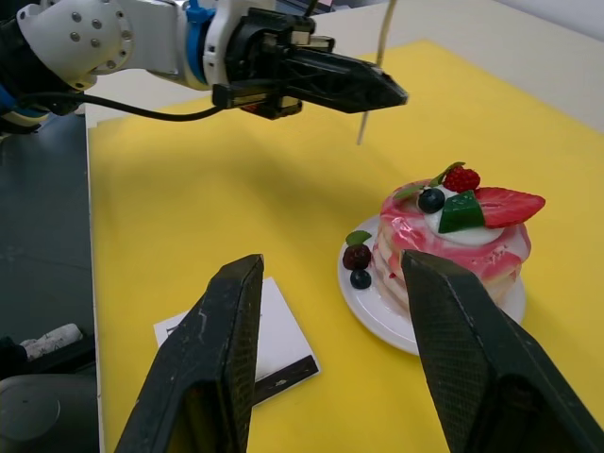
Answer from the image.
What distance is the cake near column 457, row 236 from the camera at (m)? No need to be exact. 0.19 m
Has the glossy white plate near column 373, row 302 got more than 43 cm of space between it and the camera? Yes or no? No
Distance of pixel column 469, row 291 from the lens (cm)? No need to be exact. 7 cm
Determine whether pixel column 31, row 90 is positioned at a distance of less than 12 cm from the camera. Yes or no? No
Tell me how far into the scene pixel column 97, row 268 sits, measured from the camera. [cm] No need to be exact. 29 cm
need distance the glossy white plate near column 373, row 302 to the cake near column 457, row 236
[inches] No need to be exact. 3 in
